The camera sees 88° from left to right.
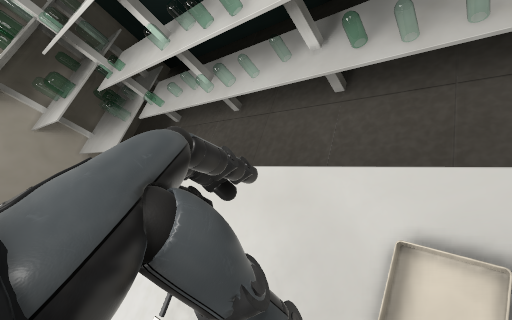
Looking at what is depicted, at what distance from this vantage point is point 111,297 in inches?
2.41

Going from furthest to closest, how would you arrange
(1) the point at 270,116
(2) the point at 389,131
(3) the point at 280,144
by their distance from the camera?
(1) the point at 270,116 → (3) the point at 280,144 → (2) the point at 389,131

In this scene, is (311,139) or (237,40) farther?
(237,40)

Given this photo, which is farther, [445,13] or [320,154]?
[320,154]

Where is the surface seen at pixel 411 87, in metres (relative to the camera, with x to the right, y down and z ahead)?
(0.870, -0.406, 1.497)

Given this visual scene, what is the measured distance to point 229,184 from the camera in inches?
8.45

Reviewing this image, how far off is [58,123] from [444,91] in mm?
3601

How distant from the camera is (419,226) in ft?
1.40

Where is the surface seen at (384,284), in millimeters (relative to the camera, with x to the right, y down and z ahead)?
(199, 193, 415)

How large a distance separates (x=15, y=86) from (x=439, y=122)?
3.71 m

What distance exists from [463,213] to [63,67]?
384.0 cm

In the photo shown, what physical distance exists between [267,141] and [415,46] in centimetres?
109.0

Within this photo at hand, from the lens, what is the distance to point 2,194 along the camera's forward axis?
2.67 metres

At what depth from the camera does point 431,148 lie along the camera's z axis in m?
1.27

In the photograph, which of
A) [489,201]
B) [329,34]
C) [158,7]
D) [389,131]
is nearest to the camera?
[489,201]

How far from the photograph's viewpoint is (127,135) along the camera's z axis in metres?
3.60

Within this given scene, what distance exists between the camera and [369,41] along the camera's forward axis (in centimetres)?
132.2

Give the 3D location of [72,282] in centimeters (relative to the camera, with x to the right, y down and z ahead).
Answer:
(-3.6, 2.4, 5.3)

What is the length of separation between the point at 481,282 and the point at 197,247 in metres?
0.43

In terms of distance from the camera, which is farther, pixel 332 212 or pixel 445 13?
pixel 445 13

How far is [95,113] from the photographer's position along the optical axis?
3.31m

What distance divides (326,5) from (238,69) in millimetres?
1132

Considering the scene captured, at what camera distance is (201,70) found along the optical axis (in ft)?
6.85
